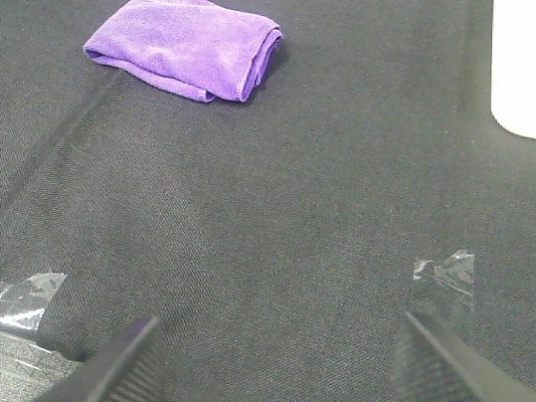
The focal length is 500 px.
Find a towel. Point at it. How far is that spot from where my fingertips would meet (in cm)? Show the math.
Where the fingertips would meet: pixel (277, 351), depth: about 12.0 cm
Towel: pixel (189, 47), depth: about 50.0 cm
Ahead = object depth - fingertip depth = 50.0 - 12.0 = 38.0 cm
Right of the fingertips: about -8.7 cm
Down from the fingertips: about -20.6 cm
Straight-line distance = sqrt(ahead^2 + right^2 + down^2) = sqrt(38.0^2 + (-8.7)^2 + (-20.6)^2) = 44.1 cm
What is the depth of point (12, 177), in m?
0.425
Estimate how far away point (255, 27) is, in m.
0.504
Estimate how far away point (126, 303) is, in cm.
36.1
